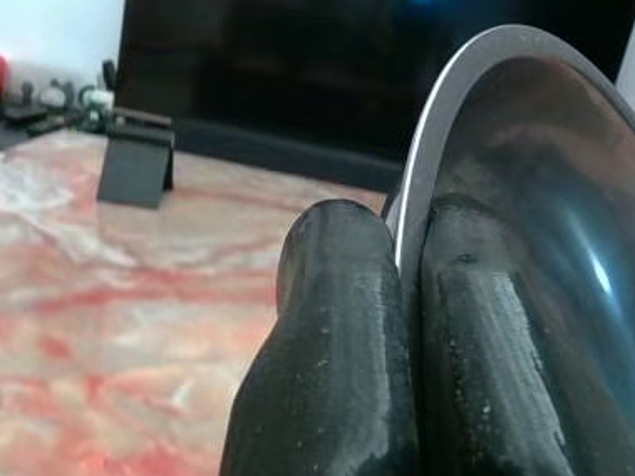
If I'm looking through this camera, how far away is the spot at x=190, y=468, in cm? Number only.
36.2
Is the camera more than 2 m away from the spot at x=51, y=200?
nope
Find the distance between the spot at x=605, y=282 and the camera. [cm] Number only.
21.6
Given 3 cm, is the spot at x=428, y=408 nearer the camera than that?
nope
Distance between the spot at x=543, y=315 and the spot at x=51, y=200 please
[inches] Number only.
26.9
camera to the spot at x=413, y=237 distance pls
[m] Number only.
0.090
